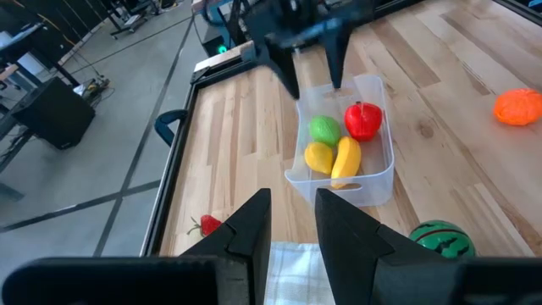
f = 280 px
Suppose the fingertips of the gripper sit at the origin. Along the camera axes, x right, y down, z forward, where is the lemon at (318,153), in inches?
(2.4, -0.8, 12.4)
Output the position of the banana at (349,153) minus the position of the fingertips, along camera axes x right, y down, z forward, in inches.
(4.0, -0.8, 11.5)
